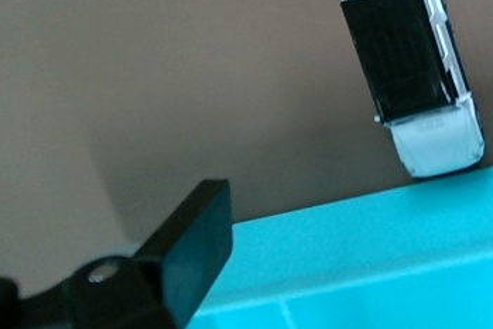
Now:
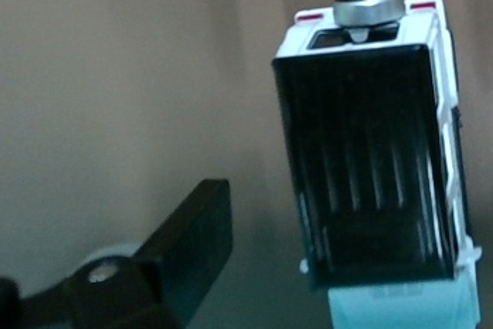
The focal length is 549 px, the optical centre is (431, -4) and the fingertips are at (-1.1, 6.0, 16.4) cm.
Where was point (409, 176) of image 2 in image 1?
[420, 51]
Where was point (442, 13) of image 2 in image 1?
out of view
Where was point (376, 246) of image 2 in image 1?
[409, 91]
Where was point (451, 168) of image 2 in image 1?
[446, 50]
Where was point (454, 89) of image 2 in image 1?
[442, 9]
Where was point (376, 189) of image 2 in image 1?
[405, 61]
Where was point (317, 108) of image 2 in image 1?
[368, 24]
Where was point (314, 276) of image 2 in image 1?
[382, 115]
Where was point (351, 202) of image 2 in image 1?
[393, 69]
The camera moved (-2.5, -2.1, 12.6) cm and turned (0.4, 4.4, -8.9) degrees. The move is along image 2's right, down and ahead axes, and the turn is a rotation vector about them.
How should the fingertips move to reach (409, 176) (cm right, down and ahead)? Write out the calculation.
Match in image 1: (420, 51)
Lens distortion: small
With the camera's turn undone = (420, 51) rotated by (-0.4, -4.4, 8.9) degrees = (369, 49)
Parallax in y = 49 - 176 = -127 px
Pixels from centre = 49 - (-4) = 53 px
Depth = (focal length * move down - pixels from centre * move ahead) / parallax = (549 * (-2.1) - 53 * 12.6) / (-127) = (-1152.9 - 667.8) / (-127) = -1820.7 / (-127) = 14.3 cm
Right of the camera = (x - centre x) * depth / focal length = (409 - 431) * 14.3 / 549 = -0.6 cm
Down from the camera = (y - centre y) * depth / focal length = (176 - (-4)) * 14.3 / 549 = 4.7 cm
From the fingertips = (right, down, depth) - fingertips = (-0.6, 4.7, 14.3) - (-1.1, 6.0, 16.4) = (0.5, -1.3, -2.1) cm
Would closing now pinch that exact spot? maybe
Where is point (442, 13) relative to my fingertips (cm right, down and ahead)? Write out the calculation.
Match in image 1: out of view, so can't triangulate
Depth ~ 17.6 cm
Right of the camera = (x - centre x) * depth / focal length = (442 - 431) * 17.6 / 549 = 0.4 cm
Down from the camera = (y - centre y) * depth / focal length = (13 - (-4)) * 17.6 / 549 = 0.5 cm
From the fingertips = (right, down, depth) - fingertips = (0.4, 0.5, 17.6) - (-1.1, 6.0, 16.4) = (1.5, -5.5, 1.2) cm
Would closing now pinch that exact spot? no
